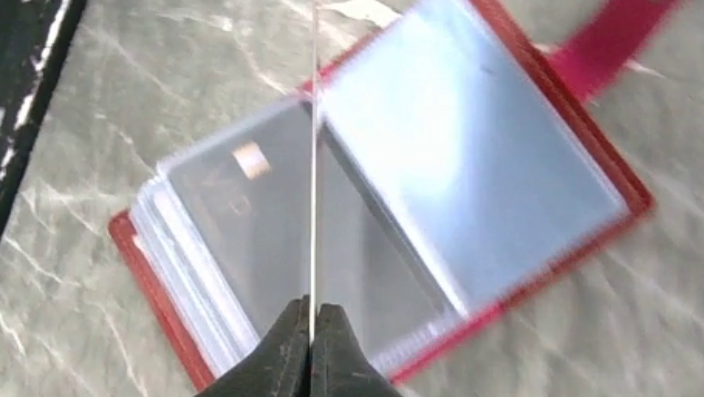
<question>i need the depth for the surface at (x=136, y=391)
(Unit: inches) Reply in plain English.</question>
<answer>The estimated depth of the surface at (x=136, y=391) from the camera is 9.3 inches.</answer>
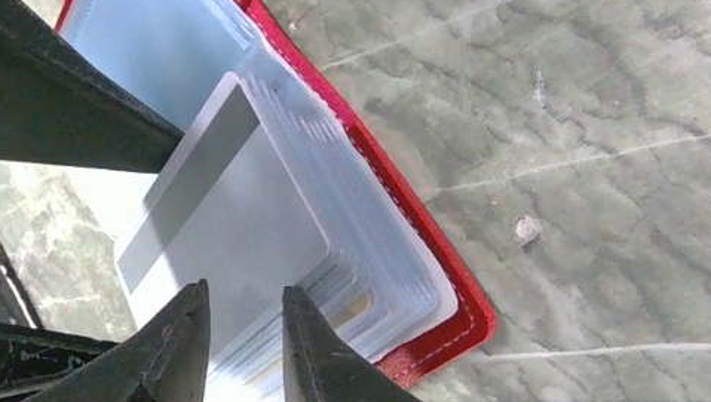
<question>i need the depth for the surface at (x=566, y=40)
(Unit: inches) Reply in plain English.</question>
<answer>The estimated depth of the surface at (x=566, y=40) from the camera is 5.1 inches.</answer>
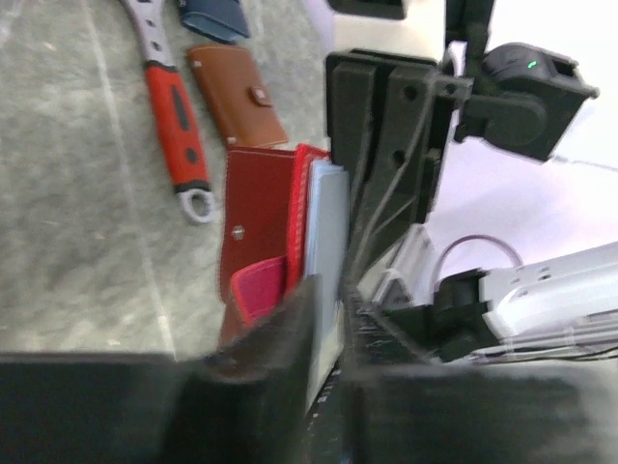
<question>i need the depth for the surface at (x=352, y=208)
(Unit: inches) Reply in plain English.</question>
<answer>The estimated depth of the surface at (x=352, y=208) from the camera is 8.7 inches.</answer>
